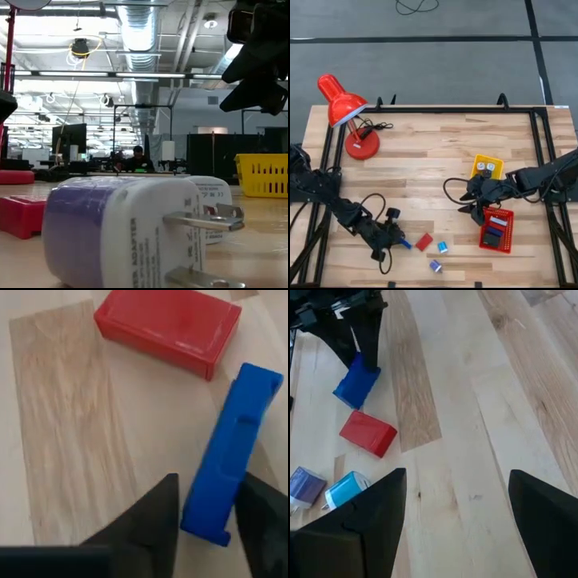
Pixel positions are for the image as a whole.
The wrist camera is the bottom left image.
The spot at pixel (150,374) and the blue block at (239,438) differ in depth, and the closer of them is the blue block at (239,438).
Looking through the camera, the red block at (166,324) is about 5.2 inches away.
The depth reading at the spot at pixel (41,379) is 6.0 inches.
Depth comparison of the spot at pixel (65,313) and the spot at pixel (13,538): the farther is the spot at pixel (65,313).
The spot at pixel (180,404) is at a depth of 5.4 inches.
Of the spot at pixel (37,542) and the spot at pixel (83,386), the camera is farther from the spot at pixel (83,386).
